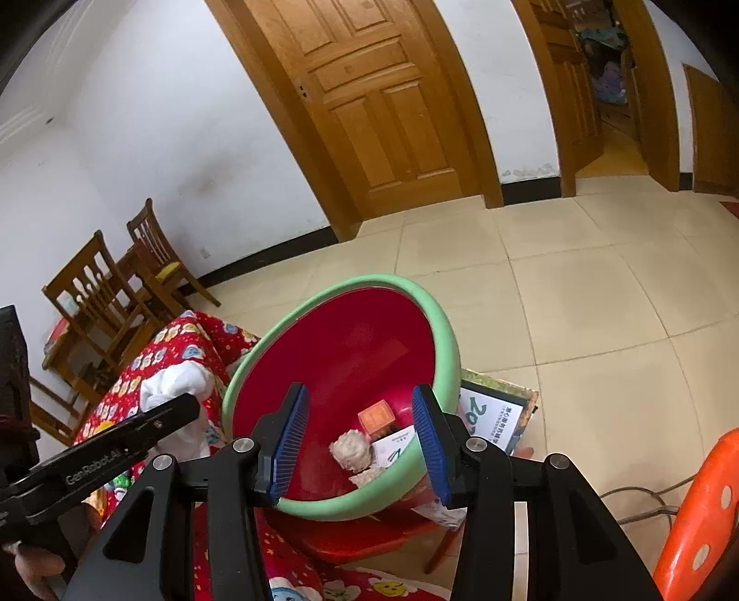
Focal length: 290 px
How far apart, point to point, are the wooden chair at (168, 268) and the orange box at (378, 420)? 1.688 meters
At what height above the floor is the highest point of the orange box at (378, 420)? 0.337 meters
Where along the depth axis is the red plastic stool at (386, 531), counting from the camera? 0.253 meters
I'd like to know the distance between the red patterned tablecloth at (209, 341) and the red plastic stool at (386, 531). 0.363 meters
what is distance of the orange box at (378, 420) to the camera 0.410 meters
